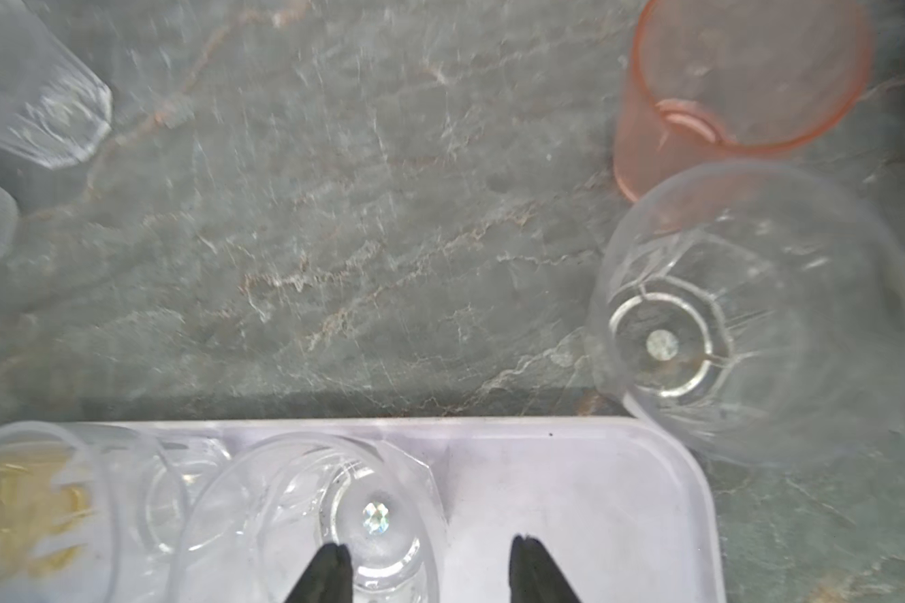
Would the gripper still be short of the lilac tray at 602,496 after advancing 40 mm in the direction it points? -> Yep
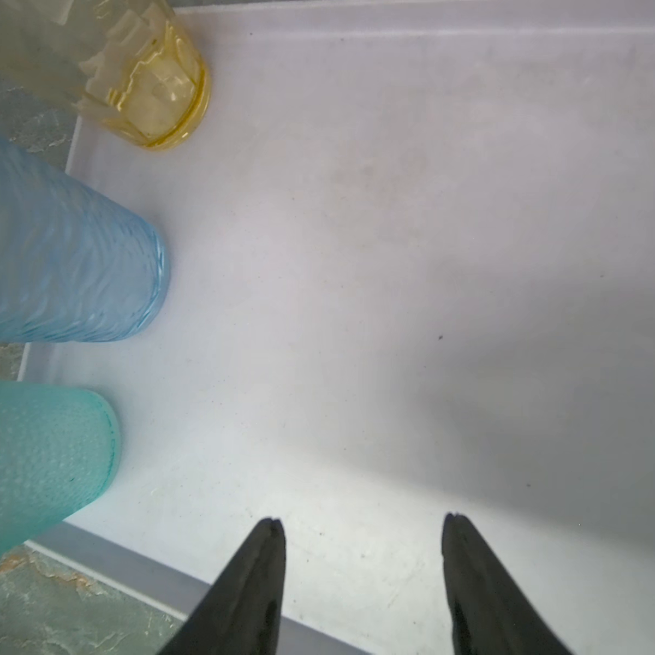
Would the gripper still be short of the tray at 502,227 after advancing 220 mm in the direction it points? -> Nope
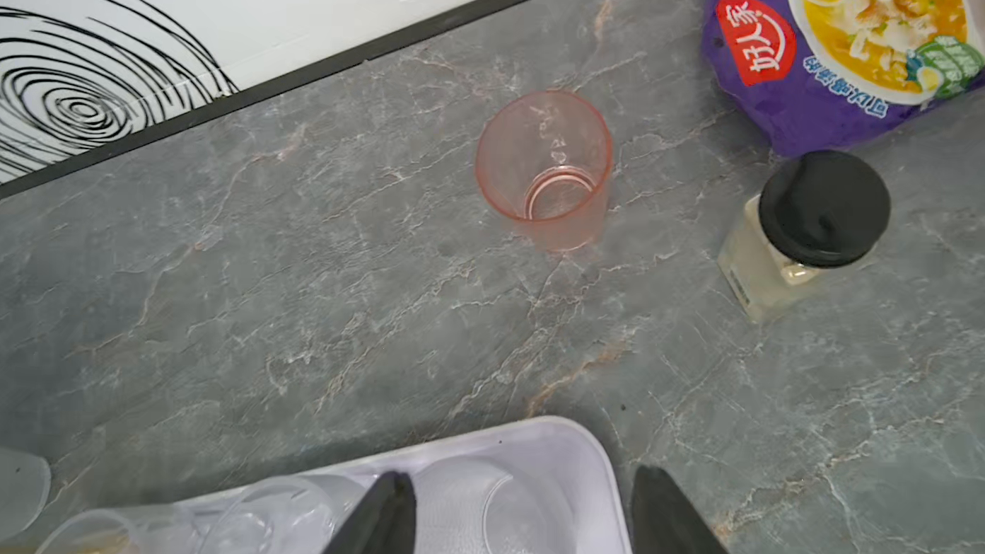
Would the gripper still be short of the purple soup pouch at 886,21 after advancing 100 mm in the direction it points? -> Yep
